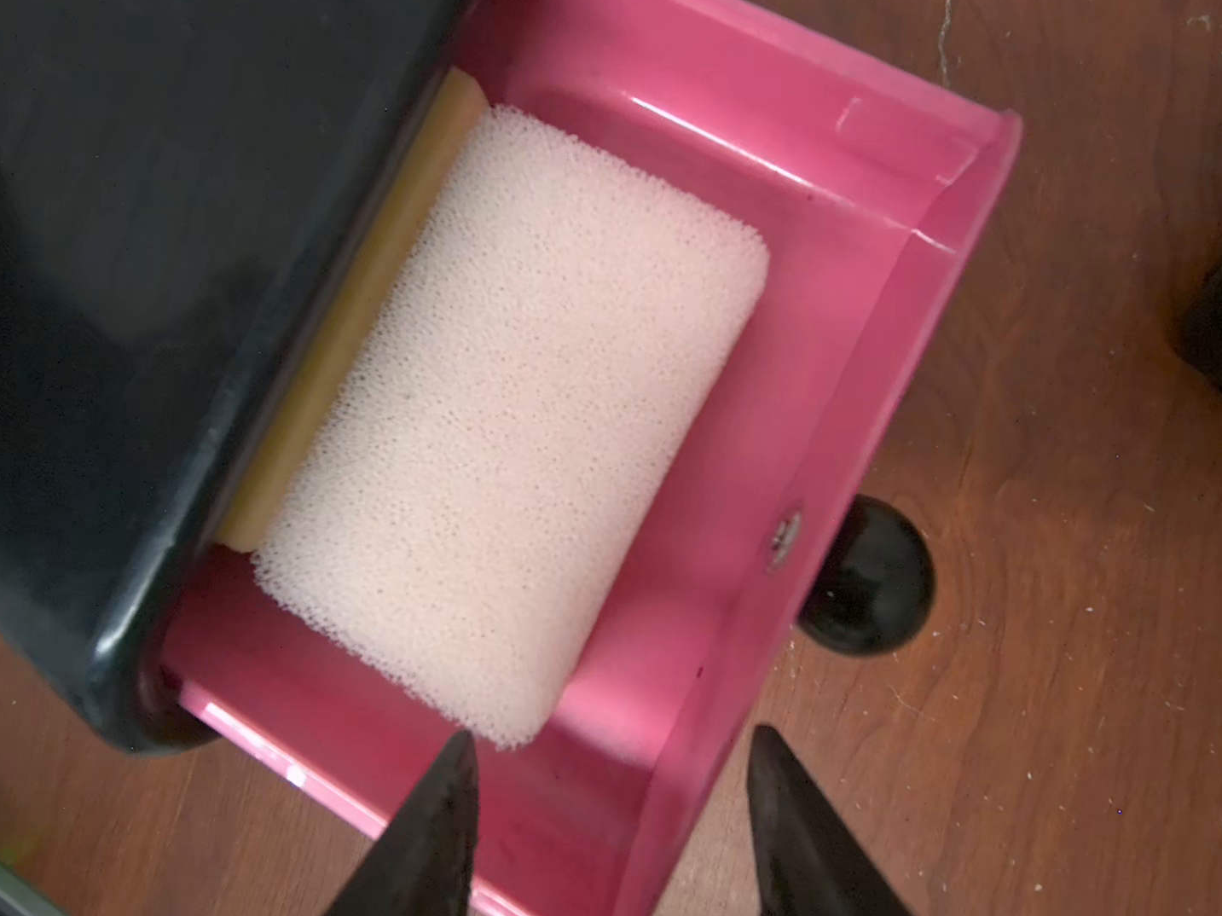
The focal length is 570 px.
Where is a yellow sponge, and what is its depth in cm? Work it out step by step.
Pixel: (460, 102)
Edge pixels: (234, 549), (472, 79)
Size in the image = √((472 − 234)² + (549 − 79)²) = 527 px
Physical size ≈ 10.6 cm
Depth = focal length × physical size ÷ size in the image = 570 × 10.6 ÷ 527 = 11.5 cm
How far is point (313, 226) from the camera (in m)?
0.107
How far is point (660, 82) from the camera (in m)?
0.142
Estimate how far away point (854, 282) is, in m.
0.139
